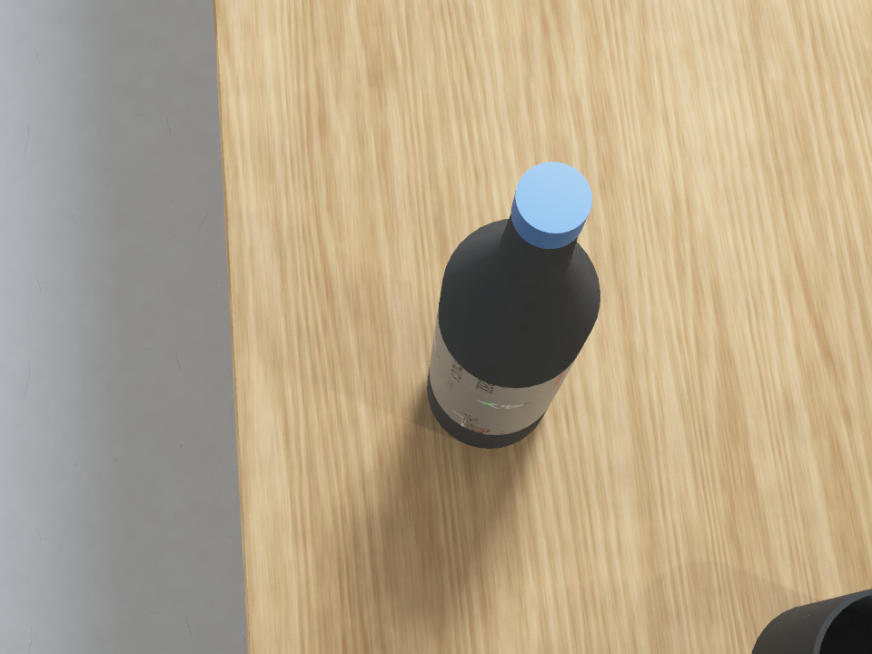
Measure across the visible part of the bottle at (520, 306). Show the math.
True size ≈ 7.4 cm
Edges: (446, 265), (584, 342)
Size in pixels = sqrt((584 - 446)^2 + (342 - 265)^2) = 158 px
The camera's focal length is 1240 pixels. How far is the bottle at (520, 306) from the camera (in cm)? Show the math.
Distance = focal length * true size / size in pixels = 1240 * 7.4 / 158 = 58.1 cm
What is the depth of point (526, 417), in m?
0.689
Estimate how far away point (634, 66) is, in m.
0.840
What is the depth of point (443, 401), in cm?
70.6
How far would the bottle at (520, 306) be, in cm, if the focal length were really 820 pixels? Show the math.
Distance = focal length * true size / size in pixels = 820 * 7.4 / 158 = 38.4 cm
